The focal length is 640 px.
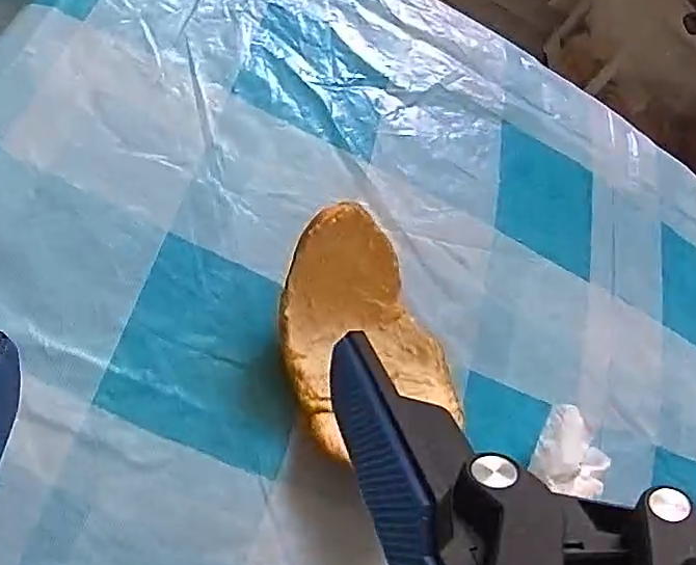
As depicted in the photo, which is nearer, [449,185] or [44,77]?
[44,77]

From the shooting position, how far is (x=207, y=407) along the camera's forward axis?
171 mm

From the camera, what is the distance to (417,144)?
0.788 ft

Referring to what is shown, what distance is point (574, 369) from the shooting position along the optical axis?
0.240 meters

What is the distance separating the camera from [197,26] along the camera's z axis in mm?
212

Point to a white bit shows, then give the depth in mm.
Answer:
(576, 442), 206 mm

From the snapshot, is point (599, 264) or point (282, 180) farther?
point (599, 264)

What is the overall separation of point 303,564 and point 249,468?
0.033m

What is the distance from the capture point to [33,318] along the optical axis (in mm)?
155

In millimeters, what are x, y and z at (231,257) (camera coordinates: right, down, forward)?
(-35, -8, 189)

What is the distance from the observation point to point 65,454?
0.149 m

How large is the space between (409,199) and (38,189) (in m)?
0.127

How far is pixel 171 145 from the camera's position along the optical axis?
0.192 metres

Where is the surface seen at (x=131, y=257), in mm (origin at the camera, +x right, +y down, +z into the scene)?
(-61, -7, 174)

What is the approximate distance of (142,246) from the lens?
177 millimetres

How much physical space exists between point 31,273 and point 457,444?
0.403 feet

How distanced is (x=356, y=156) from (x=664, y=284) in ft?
0.567

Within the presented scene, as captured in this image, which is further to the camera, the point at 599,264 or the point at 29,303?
the point at 599,264
